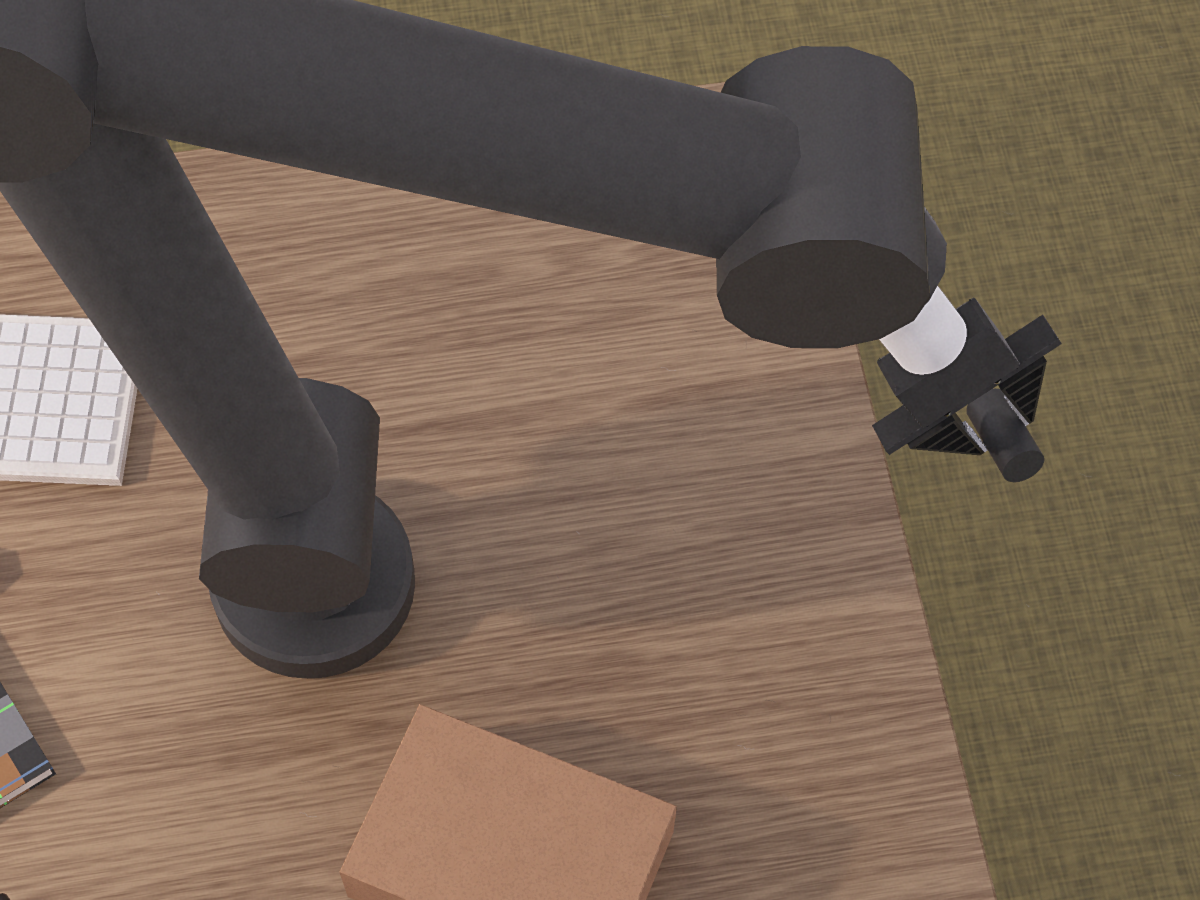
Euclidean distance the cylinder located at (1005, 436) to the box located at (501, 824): 0.40 metres
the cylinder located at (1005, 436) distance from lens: 1.28 metres
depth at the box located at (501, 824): 1.38 metres
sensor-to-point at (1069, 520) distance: 2.38 metres
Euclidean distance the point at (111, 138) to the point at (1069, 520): 1.58 metres
